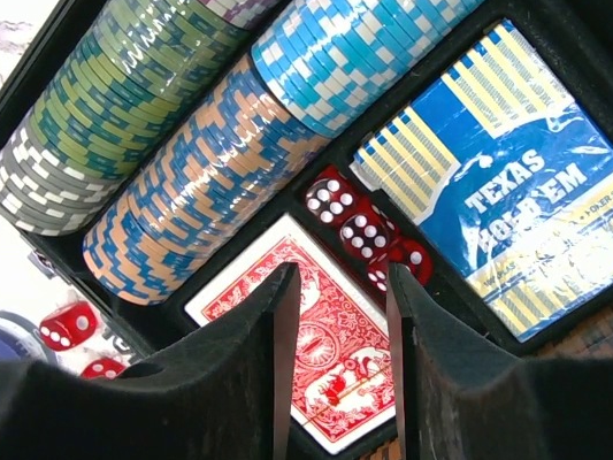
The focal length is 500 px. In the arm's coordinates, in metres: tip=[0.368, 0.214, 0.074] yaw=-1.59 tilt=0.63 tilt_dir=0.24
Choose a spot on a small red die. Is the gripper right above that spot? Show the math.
Small red die: pixel (330, 196)
Going straight down, the gripper lands at: (364, 240)
Offset right in the picture ≈ -0.011 m
Offset up in the picture ≈ 0.016 m
Picture right, in the arm's axes = (cos(yaw), sin(yaw)) = (cos(-1.59), sin(-1.59)) = (-0.019, -1.000)
Picture up, in the arm's axes = (-sin(yaw), cos(yaw)) = (1.000, -0.019)
Move = offset right × picture right + offset up × picture up = -0.011 × (-0.019, -1.000) + 0.016 × (1.000, -0.019) = (0.016, 0.011) m
Goal = tip + move = (0.368, 0.214) + (0.016, 0.011) = (0.384, 0.225) m
Length of the move = √(0.016² + 0.011²) = 0.019 m
Lined up (within 0.02 m)? 0.019 < 0.02, so yes
